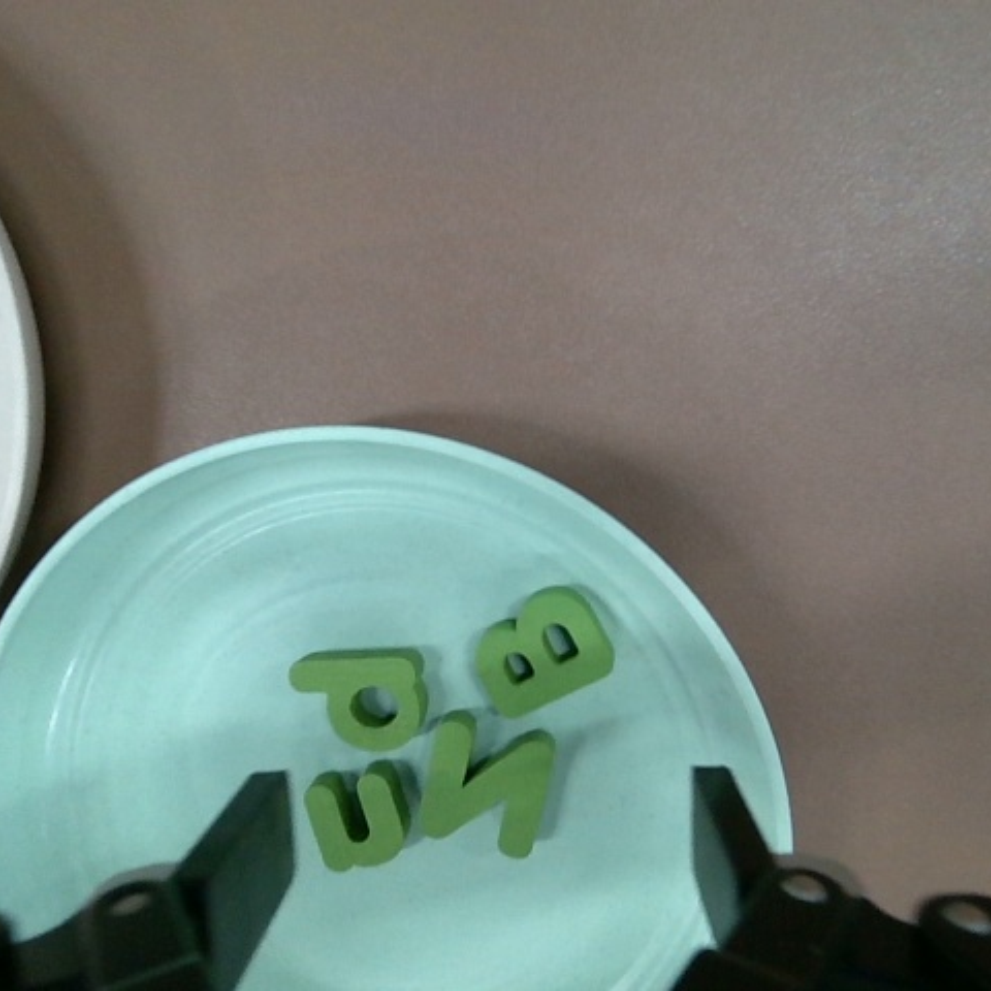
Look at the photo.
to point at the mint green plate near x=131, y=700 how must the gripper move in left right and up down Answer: 3.9 in to the left and 0.0 in up
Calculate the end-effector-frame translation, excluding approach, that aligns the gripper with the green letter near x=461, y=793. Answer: 0.4 in to the left and 0.7 in down
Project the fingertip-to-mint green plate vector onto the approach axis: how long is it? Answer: 1.9 in
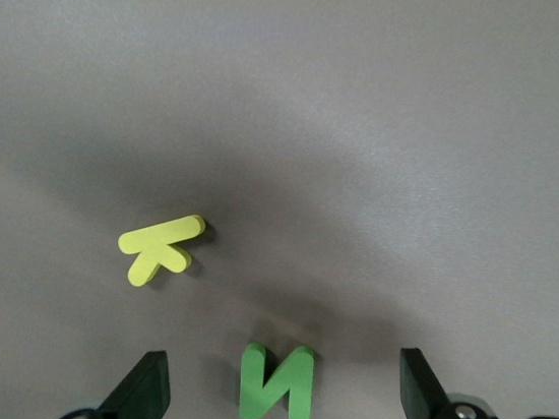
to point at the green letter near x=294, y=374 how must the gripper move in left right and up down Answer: 0.2 in to the right and 0.2 in down
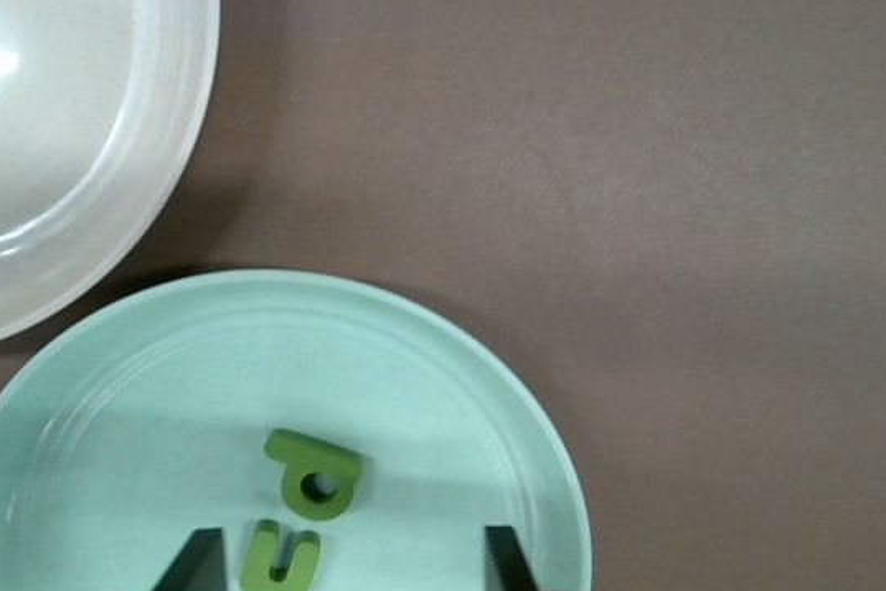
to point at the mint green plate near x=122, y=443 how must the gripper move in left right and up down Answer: 3.1 in to the left and 0.5 in up
